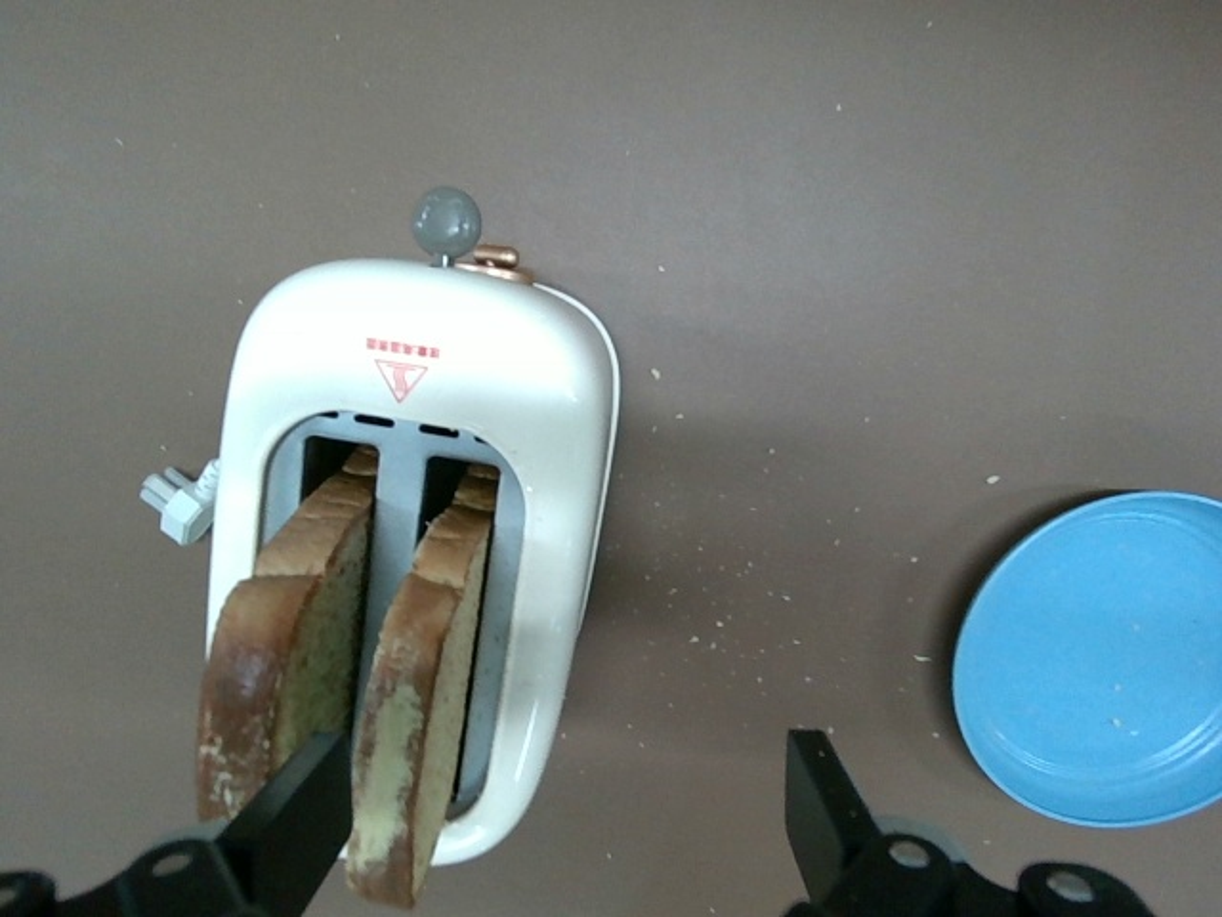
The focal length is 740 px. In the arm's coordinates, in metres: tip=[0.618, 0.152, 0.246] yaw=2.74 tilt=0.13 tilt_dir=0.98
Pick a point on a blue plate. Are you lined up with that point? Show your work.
Blue plate: pixel (1098, 661)
Going straight down, the gripper lands at: (608, 487)
Offset right in the picture ≈ 0.278 m
Offset up in the picture ≈ -0.110 m
Picture right, in the arm's axes = (cos(yaw), sin(yaw)) = (cos(2.74), sin(2.74)) = (-0.920, 0.391)
Picture up, in the arm's axes = (-sin(yaw), cos(yaw)) = (-0.391, -0.920)
Move = offset right × picture right + offset up × picture up = 0.278 × (-0.920, 0.391) + (-0.110) × (-0.391, -0.920) = (-0.213, 0.210) m
Goal = tip + move = (0.618, 0.152) + (-0.213, 0.210) = (0.405, 0.362) m
Distance to move = √((-0.213)² + 0.210²) = 0.299 m
Lined up (within 0.02 m)? 0.299 ≥ 0.02, so no
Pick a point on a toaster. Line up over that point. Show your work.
Toaster: pixel (556, 423)
Going straight down, the gripper lands at: (608, 487)
Offset right in the picture ≈ -0.010 m
Offset up in the picture ≈ 0.058 m
Picture right, in the arm's axes = (cos(yaw), sin(yaw)) = (cos(2.74), sin(2.74)) = (-0.920, 0.391)
Picture up, in the arm's axes = (-sin(yaw), cos(yaw)) = (-0.391, -0.920)
Move = offset right × picture right + offset up × picture up = -0.010 × (-0.920, 0.391) + 0.058 × (-0.391, -0.920) = (-0.013, -0.057) m
Goal = tip + move = (0.618, 0.152) + (-0.013, -0.057) = (0.605, 0.095) m
Distance to move = √((-0.013)² + (-0.057)²) = 0.058 m
Lined up before moving (within 0.02 m)? 0.058 ≥ 0.02, so no
